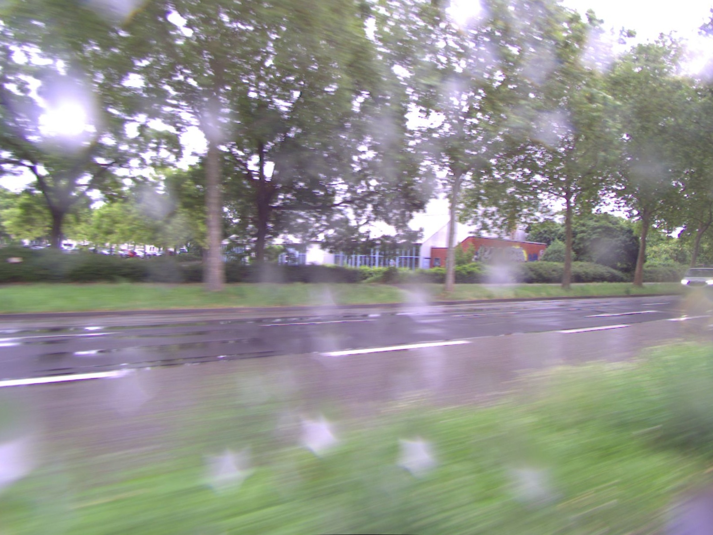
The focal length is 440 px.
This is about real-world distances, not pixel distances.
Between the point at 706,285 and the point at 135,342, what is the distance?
35.2 metres

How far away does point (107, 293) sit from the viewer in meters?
14.3

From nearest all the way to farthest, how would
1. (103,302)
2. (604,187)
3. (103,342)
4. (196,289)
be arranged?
1. (103,342)
2. (103,302)
3. (196,289)
4. (604,187)

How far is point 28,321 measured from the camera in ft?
37.6

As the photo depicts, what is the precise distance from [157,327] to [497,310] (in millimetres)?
10130

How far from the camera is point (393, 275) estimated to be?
29670 millimetres

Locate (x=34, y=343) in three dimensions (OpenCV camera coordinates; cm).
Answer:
(-529, 121, 737)

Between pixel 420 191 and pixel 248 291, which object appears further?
pixel 420 191

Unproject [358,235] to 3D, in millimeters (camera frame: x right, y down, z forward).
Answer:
(215, -2253, 32243)

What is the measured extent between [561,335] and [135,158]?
26.1m

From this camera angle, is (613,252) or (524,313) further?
(613,252)

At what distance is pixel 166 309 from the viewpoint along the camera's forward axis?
1284 cm

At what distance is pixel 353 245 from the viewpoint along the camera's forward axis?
32.7 m

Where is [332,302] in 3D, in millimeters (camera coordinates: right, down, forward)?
(-858, 1186, 15705)

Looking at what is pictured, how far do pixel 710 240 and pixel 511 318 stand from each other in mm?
57479

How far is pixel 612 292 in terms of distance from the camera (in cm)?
2641

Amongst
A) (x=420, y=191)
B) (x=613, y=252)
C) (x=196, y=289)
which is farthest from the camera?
(x=613, y=252)

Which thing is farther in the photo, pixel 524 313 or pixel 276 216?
pixel 276 216

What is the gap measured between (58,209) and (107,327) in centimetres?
2092

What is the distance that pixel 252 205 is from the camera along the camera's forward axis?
29.0m

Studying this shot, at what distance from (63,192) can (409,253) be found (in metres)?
29.3

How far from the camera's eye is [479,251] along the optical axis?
1652 inches

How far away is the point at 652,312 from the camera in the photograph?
557 inches
